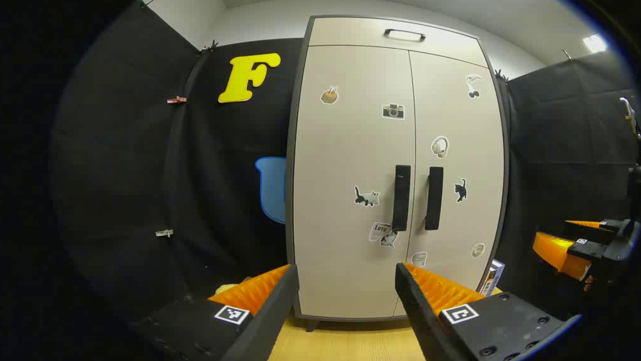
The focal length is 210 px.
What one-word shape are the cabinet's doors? Rectangular
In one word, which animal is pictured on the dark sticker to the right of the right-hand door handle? Cat
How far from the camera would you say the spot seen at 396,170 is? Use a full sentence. The picture puts the spot seen at 396,170 at a depth of 35.9 cm.
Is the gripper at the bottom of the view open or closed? It is open
